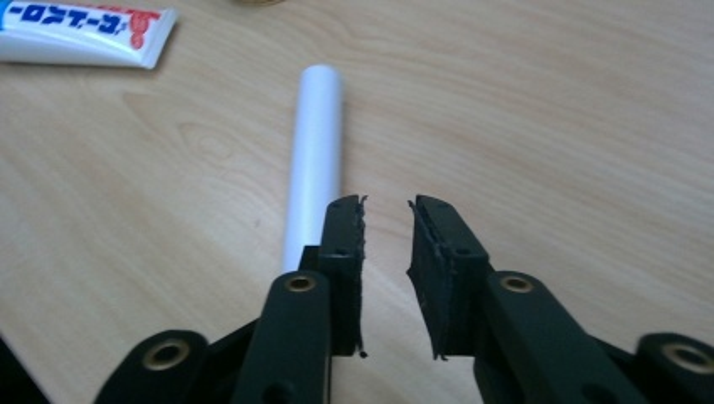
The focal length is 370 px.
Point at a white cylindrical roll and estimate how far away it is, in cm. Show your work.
Location: (315, 172)
Edges: (292, 167), (339, 172)
Size in pixels = sqrt((339 - 292)^2 + (172 - 167)^2) = 47 px
Actual size: about 2.3 cm
Distance from the camera = focal length * actual size / size in pixels = 370 * 2.3 / 47 = 18.1 cm
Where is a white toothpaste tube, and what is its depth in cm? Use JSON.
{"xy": [53, 32], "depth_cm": 24.0}
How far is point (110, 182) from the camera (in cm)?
20.5
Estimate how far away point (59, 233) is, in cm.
19.1
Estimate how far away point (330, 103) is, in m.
0.19
